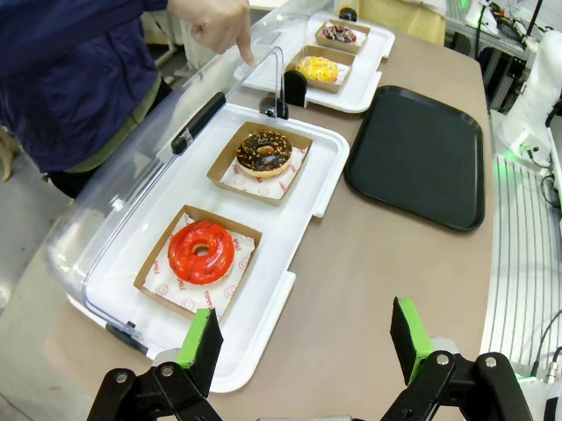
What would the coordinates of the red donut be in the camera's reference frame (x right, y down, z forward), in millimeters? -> (-110, 71, 399)
